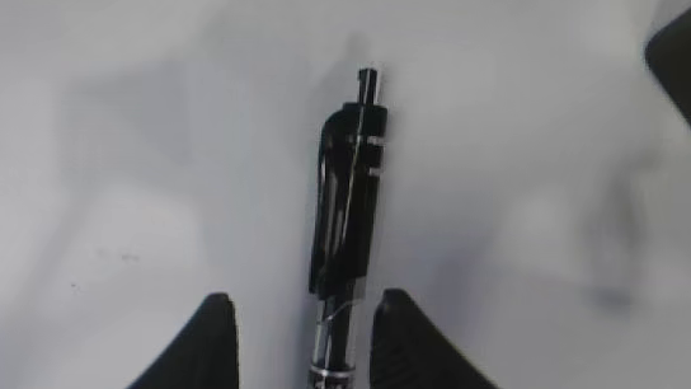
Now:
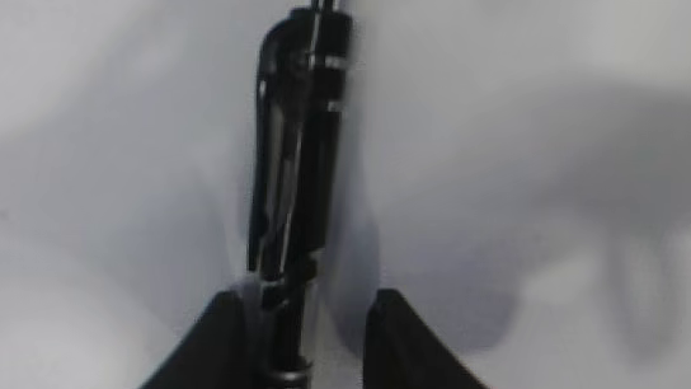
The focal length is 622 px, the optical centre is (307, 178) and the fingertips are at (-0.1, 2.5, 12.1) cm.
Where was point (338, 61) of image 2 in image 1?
[377, 139]
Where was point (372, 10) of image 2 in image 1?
[403, 103]
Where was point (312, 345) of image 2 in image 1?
[354, 352]
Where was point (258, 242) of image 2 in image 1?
[317, 271]
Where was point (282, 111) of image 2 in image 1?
[336, 176]
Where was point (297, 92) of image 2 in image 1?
[347, 162]
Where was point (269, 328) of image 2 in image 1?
[323, 337]
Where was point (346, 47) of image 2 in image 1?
[383, 129]
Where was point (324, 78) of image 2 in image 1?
[366, 151]
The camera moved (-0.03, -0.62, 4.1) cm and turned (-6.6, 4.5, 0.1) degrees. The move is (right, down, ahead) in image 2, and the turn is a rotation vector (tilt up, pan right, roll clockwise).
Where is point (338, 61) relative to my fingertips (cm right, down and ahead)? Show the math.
Match in image 1: (377, 139)
Lens distortion: small
With the camera's turn undone = (377, 139) rotated by (6.6, -4.5, -0.1) degrees = (328, 67)
Parallax in x = 328 - 338 = -10 px
Pixels from centre = 328 - 307 = 21 px
Depth = (focal length · move right - pixels from centre · move ahead) / parallax = (622 · (-0.03) - 21 · 4.1) / (-10) = (-18.66 - 86.1) / (-10) = -104.76 / (-10) = 10.5 cm
Right of the camera = (x - centre x) · depth / focal length = (338 - 307) · 10.5 / 622 = 0.5 cm
Down from the camera = (y - centre y) · depth / focal length = (61 - 178) · 10.5 / 622 = -2.0 cm
From the fingertips = (right, down, depth) - fingertips = (0.5, -2.0, 10.5) - (-0.1, 2.5, 12.1) = (0.6, -4.5, -1.6) cm
Between the fingers? no
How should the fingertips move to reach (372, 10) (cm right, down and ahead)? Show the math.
Match in image 1: (403, 103)
Lens distortion: small
With the camera's turn undone = (403, 103) rotated by (6.6, -4.5, -0.1) degrees = (355, 30)
Parallax in y = 30 - 10 = 20 px
Pixels from centre = 30 - 178 = -148 px
Depth = (focal length · move down - pixels from centre · move ahead) / parallax = (622 · (-0.62) - (-148) · 4.1) / 20 = (-385.64 - (-606.8)) / 20 = 221.16 / 20 = 11.1 cm
Right of the camera = (x - centre x) · depth / focal length = (372 - 307) · 11.1 / 622 = 1.2 cm
Down from the camera = (y - centre y) · depth / focal length = (10 - 178) · 11.1 / 622 = -3.0 cm
From the fingertips = (right, down, depth) - fingertips = (1.2, -3.0, 11.1) - (-0.1, 2.5, 12.1) = (1.3, -5.5, -1.0) cm
Between the fingers? no
